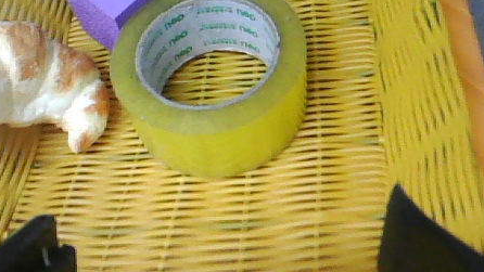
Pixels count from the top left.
### To narrow the gap between the tape and the croissant by nudging only the croissant, which side of the croissant do you touch, left or right, in the camera's view?
left

### If the image is given a quarter turn counterclockwise, would the tape end up below or above the croissant?
above

